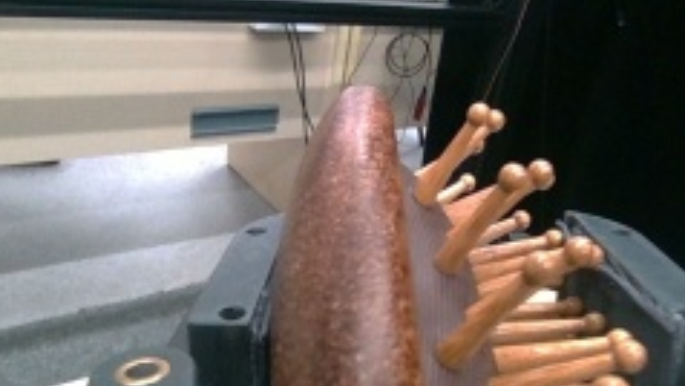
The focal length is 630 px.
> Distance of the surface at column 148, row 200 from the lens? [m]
1.83 meters or so.
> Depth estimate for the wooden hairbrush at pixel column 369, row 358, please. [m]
Somewhere near 0.07 meters.
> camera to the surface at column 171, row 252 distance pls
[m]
It's roughly 1.61 meters from the lens.
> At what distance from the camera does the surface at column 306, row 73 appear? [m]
About 1.49 meters from the camera.
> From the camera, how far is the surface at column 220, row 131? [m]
1.46 meters from the camera.
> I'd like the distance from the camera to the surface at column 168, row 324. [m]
That's 1.37 meters.
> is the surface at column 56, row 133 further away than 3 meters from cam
No
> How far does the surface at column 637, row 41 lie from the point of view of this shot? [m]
About 1.29 meters from the camera.
